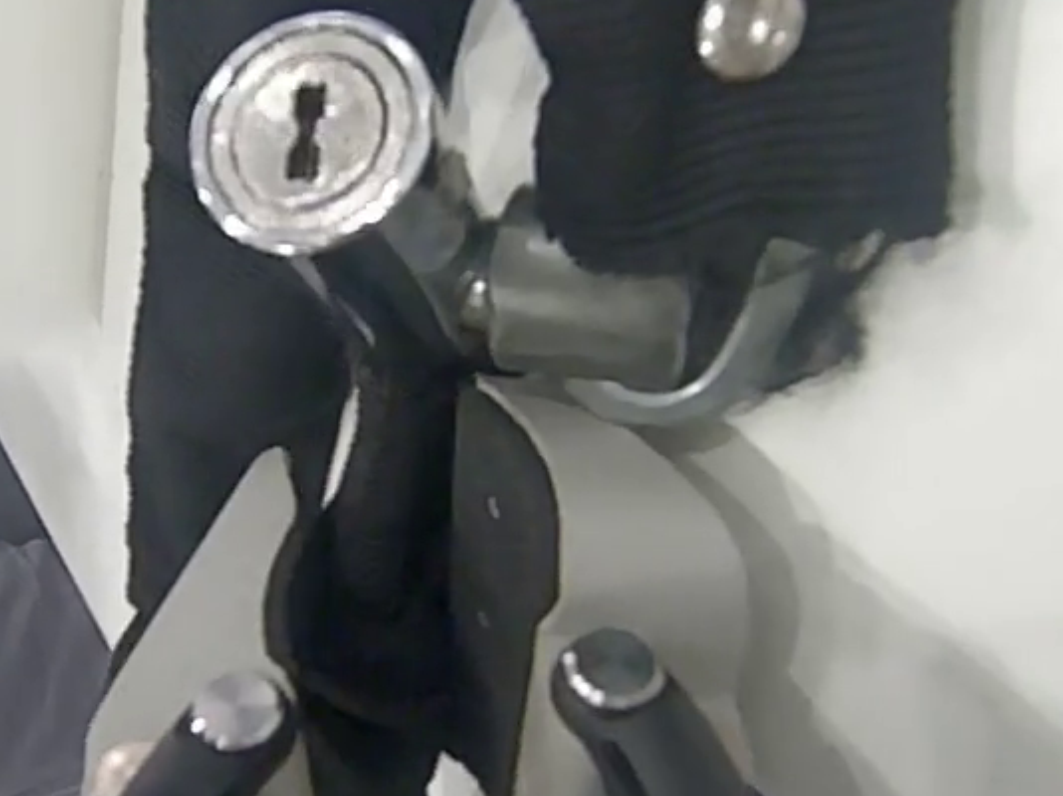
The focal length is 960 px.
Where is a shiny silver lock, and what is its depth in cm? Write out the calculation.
Position in the image: (319, 122)
Opposite edges: (220, 223), (403, 41)
Size in the image = √((403 - 220)² + (223 - 41)²) = 258 px
True size ≈ 2.4 cm
Depth = focal length × true size / size in the image = 960 × 2.4 / 258 = 8.9 cm
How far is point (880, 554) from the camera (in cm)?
8.2
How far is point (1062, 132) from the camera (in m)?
0.062
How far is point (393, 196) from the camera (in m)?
0.089
